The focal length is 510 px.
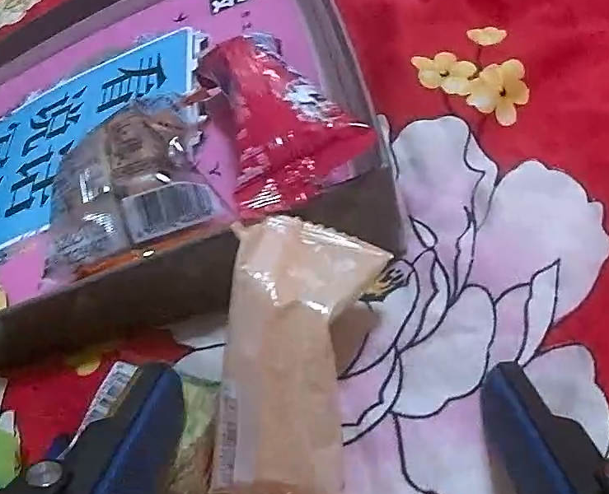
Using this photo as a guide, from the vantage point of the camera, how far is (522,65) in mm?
169

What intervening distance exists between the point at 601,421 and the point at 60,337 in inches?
6.35

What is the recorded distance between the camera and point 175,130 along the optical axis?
17.3 cm

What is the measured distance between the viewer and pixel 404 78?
18.2 centimetres

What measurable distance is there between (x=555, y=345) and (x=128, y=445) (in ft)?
0.329

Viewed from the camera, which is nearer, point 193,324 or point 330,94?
point 193,324

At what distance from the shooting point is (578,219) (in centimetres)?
12.9

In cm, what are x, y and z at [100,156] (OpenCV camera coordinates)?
(-6.7, -2.9, 15.4)

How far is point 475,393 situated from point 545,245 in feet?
0.151

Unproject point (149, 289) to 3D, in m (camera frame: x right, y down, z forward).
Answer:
(-0.045, 0.012, 0.141)

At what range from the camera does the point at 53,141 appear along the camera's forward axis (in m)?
0.233

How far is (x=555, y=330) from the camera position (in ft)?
0.380

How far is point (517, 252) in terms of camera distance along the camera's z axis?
131 mm

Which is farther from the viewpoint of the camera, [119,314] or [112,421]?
[119,314]

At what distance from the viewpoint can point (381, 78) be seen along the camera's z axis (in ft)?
0.611

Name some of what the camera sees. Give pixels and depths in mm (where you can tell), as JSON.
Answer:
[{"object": "red packet", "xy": [284, 131], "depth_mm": 129}, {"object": "clear-wrapped cake", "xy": [128, 172]}, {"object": "tan snack packet", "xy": [284, 386], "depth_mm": 109}]

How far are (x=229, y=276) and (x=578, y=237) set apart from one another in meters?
0.099

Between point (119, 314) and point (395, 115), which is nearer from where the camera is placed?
point (119, 314)
